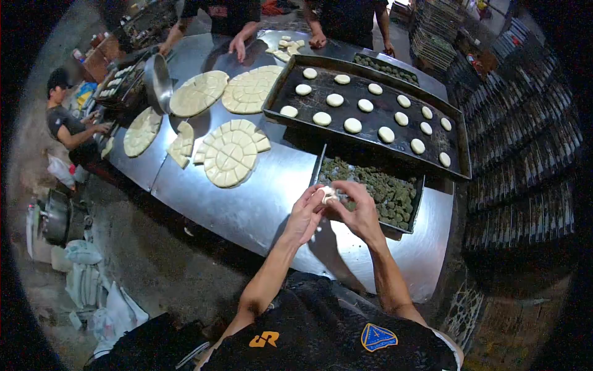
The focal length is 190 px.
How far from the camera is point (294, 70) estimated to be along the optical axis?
0.68 m

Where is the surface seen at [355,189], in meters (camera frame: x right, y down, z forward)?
(0.121, -0.002, 0.386)

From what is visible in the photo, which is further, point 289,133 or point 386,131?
point 289,133

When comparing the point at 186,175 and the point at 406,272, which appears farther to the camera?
the point at 186,175

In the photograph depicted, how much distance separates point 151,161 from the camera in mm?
699

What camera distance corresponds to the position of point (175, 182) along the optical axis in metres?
0.65

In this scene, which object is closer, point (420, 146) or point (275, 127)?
point (420, 146)

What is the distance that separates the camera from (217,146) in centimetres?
67.8

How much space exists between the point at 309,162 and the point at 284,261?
37.2cm

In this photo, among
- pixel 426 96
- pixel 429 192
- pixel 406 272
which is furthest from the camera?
pixel 426 96

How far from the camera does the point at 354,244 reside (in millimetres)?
585

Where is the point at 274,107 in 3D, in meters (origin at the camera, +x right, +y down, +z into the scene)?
(-0.085, -0.299, 0.640)

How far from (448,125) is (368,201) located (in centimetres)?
65.0

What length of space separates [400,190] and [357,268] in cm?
30.5

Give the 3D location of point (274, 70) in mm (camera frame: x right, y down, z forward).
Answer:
(-116, -594, 804)

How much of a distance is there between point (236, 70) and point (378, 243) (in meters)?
0.98

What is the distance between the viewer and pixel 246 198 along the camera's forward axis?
63.1 cm

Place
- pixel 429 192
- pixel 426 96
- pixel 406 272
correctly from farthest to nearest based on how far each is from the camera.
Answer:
1. pixel 426 96
2. pixel 429 192
3. pixel 406 272

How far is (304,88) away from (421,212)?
2.122 feet

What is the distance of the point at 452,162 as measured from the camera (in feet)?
1.88

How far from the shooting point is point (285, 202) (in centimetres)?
62.7

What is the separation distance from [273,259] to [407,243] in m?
0.47

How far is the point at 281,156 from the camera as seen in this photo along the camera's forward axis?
66.4 centimetres
